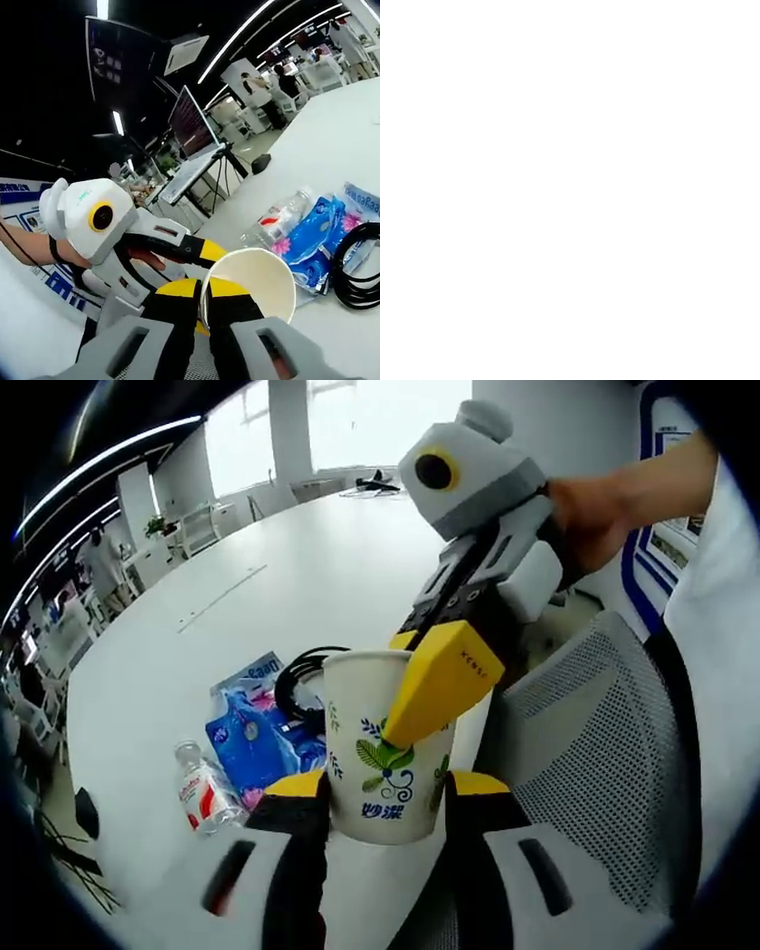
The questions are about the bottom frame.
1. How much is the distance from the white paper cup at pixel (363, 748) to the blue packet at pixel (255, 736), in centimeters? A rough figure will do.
roughly 17 centimeters
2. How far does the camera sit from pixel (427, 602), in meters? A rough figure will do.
roughly 0.12 meters
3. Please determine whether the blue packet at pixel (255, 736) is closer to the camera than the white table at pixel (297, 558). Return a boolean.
true
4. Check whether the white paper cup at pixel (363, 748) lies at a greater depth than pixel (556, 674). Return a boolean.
false
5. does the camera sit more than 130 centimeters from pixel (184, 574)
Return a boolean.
false
